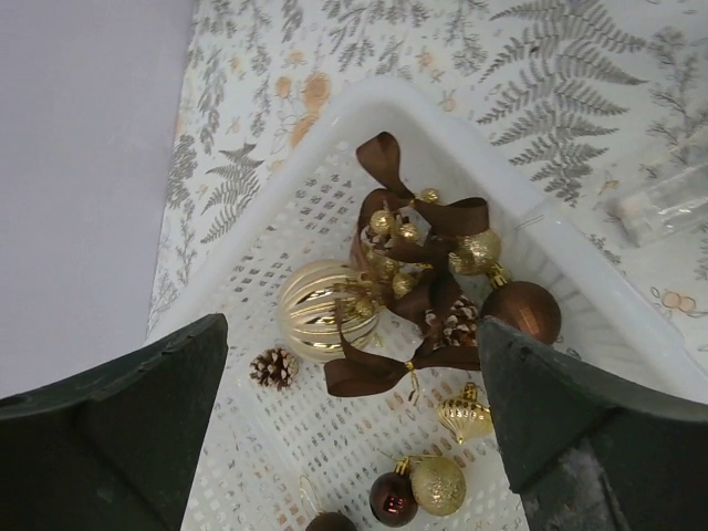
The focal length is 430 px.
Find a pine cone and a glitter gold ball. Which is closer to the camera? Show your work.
Pine cone: pixel (272, 366), depth ≈ 36.3 cm
Glitter gold ball: pixel (439, 486), depth ≈ 29.4 cm
Comparison: 29.4 < 36.3
Answer: glitter gold ball
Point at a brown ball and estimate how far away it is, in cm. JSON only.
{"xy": [521, 310], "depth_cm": 25.5}
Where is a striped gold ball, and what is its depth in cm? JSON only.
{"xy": [321, 310], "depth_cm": 28.8}
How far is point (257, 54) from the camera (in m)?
0.410
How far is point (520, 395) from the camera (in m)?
0.110
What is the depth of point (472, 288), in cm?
30.8
